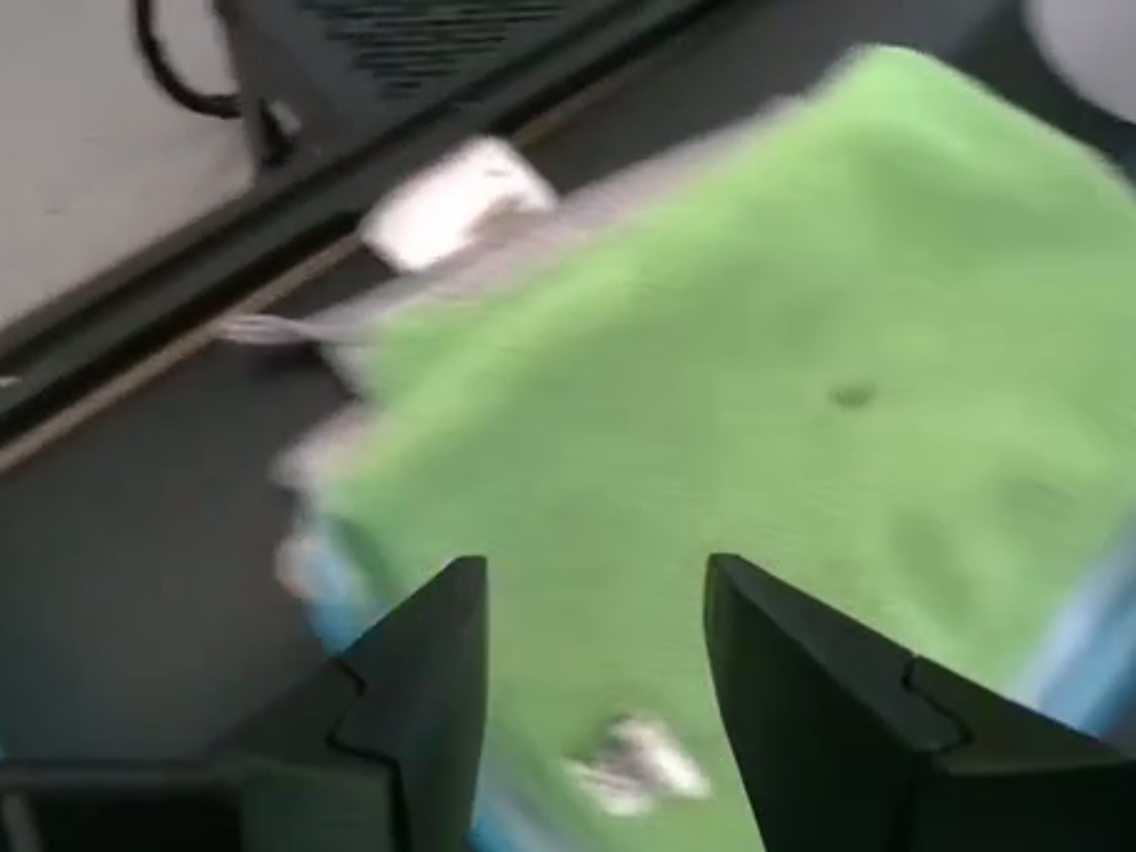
If the gripper is at the image centre, which way, right or left, must it move in the image to reach the green towel at (883, 369)?
right
Suppose the green towel at (883, 369) and a cup placed at the exact middle of the image trade positions. Which way does the cup travel, left or right?
right
